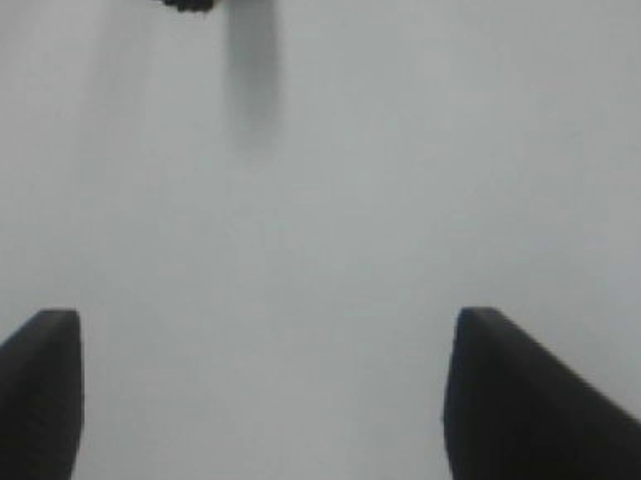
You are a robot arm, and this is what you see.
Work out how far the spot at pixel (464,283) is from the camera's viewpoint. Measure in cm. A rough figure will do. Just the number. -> 42
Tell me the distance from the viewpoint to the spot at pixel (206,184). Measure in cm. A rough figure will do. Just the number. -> 44
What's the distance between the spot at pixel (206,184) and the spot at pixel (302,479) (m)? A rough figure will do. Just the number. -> 0.16
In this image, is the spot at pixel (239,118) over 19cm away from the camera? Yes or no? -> yes
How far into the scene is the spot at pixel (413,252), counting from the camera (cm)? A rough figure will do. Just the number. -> 42
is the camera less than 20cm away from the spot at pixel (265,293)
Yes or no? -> no
